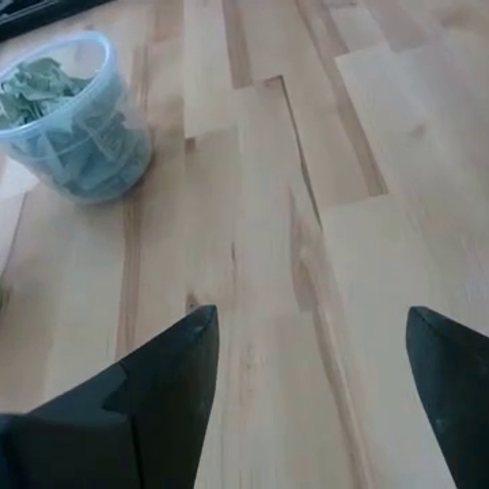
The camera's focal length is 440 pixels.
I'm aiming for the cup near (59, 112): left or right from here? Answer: left
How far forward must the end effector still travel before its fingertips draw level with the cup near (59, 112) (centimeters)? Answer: 16.6
